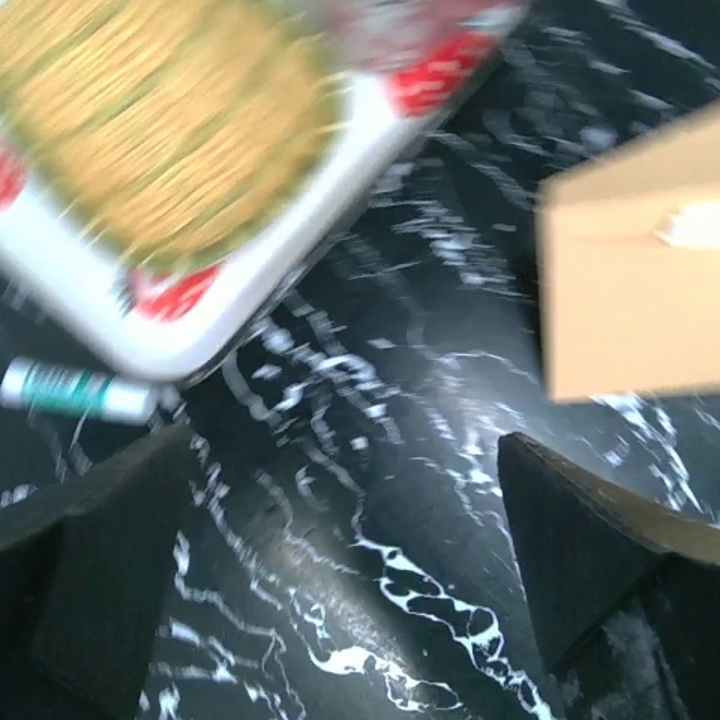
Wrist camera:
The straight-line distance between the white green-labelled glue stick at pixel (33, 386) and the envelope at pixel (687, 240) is 37 centimetres.
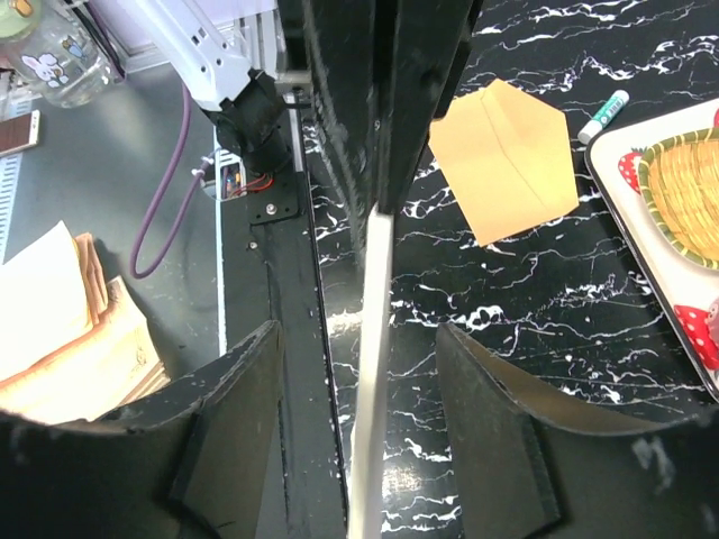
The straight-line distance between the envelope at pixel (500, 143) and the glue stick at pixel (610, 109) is 14 centimetres.
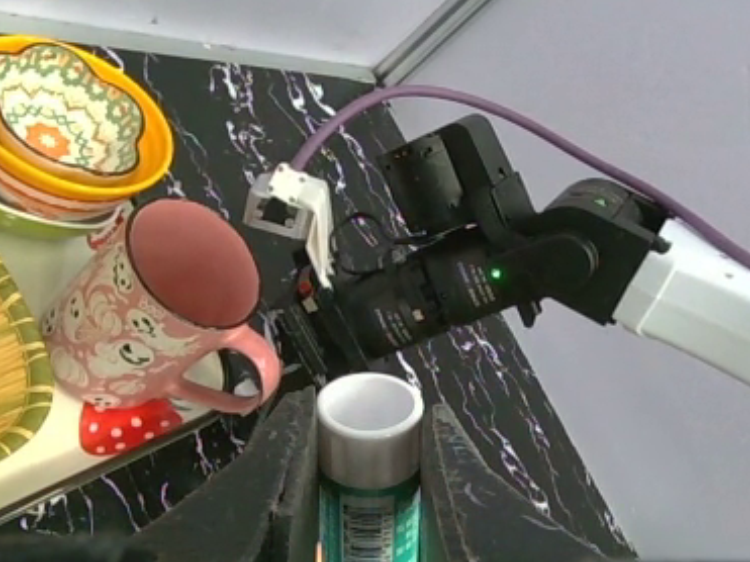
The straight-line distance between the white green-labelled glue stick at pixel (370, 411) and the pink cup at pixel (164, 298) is 31 centimetres.
